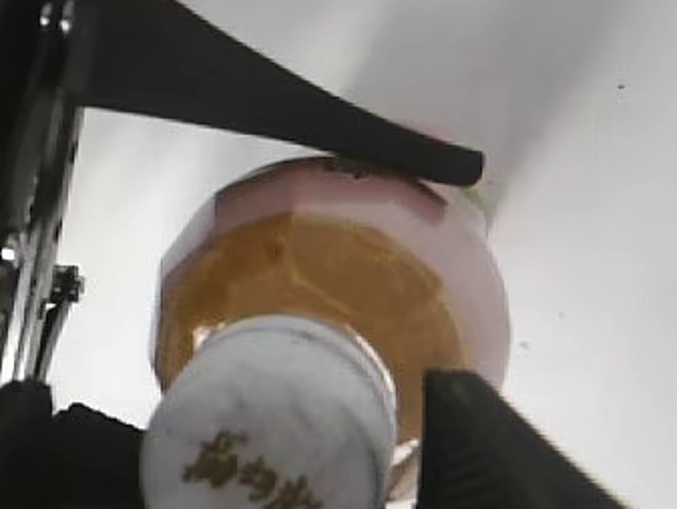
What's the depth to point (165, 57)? The camera is 16.0cm from point (165, 57).
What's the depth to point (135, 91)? The camera is 16.2cm from point (135, 91).
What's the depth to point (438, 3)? The camera is 32.3cm from point (438, 3).
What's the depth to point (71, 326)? The camera is 36.3cm from point (71, 326).
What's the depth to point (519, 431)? The camera is 10.4cm from point (519, 431).
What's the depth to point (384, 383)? The camera is 12.4cm from point (384, 383).
